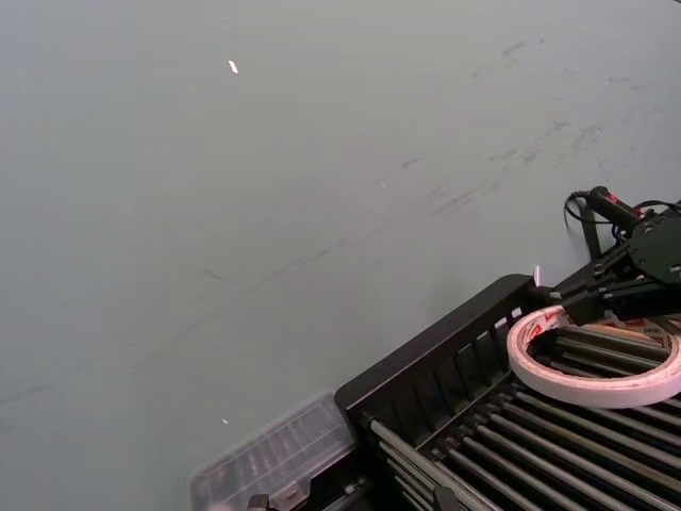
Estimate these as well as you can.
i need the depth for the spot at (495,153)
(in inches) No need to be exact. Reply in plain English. The depth of the spot at (495,153) is 19 in.
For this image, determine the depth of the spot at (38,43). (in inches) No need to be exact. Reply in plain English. The depth of the spot at (38,43) is 12 in.
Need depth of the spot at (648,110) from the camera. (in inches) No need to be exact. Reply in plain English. The depth of the spot at (648,110) is 22 in.
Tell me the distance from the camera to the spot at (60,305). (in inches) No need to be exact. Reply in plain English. The image puts the spot at (60,305) at a depth of 14 in.
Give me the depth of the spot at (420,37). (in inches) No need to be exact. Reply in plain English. The camera sees the spot at (420,37) at a depth of 16 in.
